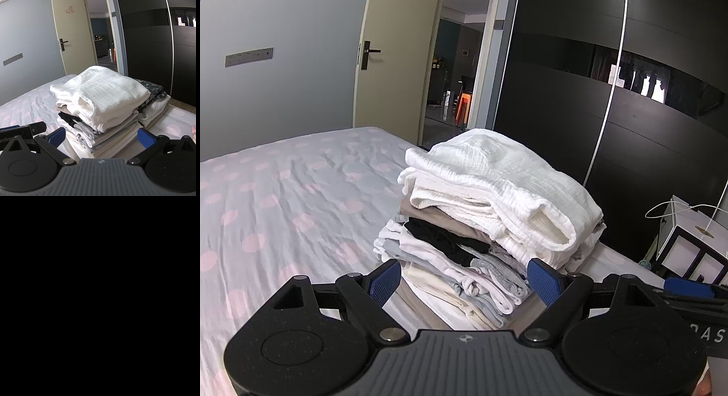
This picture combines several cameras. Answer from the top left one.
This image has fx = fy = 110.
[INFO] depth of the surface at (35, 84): 1.90 meters.
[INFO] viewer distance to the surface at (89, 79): 0.40 meters.
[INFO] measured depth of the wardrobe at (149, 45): 1.30 meters.
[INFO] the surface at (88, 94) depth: 0.28 meters.
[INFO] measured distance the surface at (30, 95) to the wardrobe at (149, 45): 1.63 meters.
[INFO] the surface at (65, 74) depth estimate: 2.19 meters.
